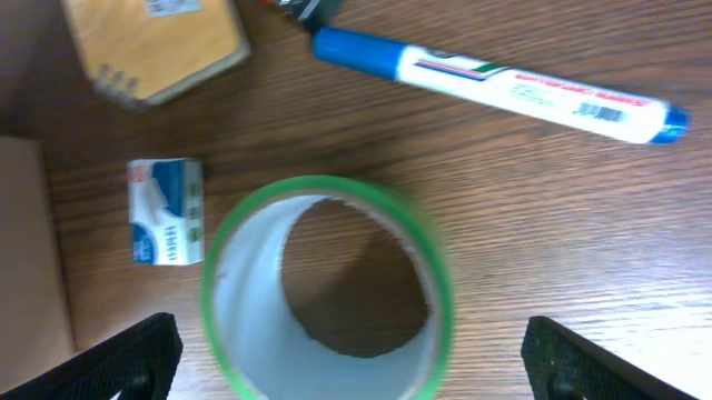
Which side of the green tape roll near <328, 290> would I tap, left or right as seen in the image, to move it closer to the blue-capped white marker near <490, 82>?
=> Left
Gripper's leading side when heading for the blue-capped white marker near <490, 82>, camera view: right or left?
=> Right
